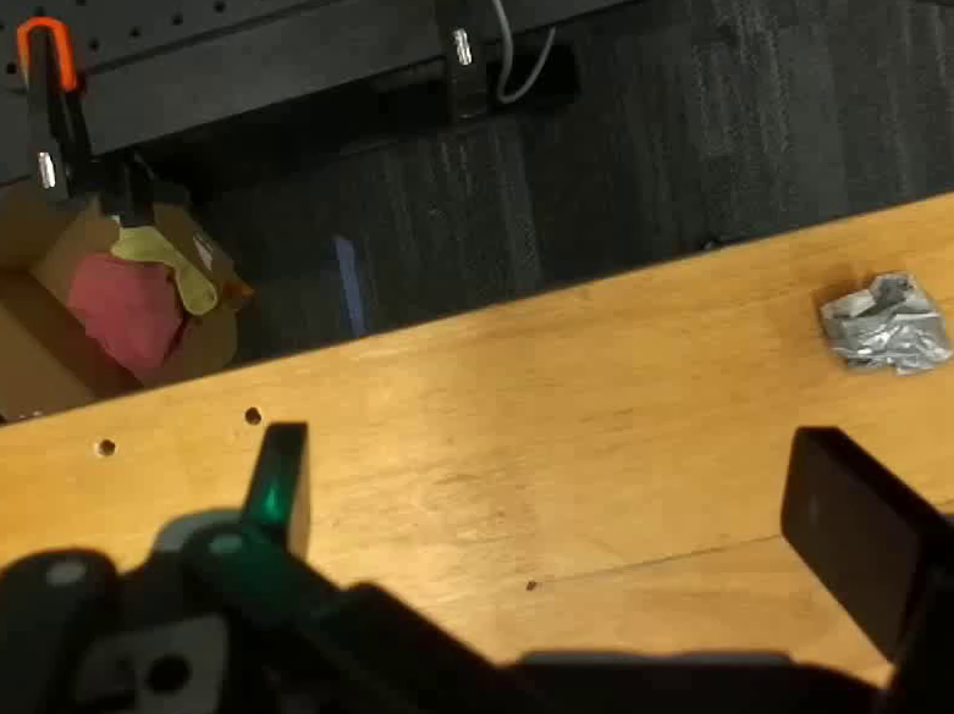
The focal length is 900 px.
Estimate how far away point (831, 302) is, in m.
0.422
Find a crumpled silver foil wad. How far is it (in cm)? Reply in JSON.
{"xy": [886, 321], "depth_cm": 39.9}
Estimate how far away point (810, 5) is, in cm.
116.8
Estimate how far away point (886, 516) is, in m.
0.128
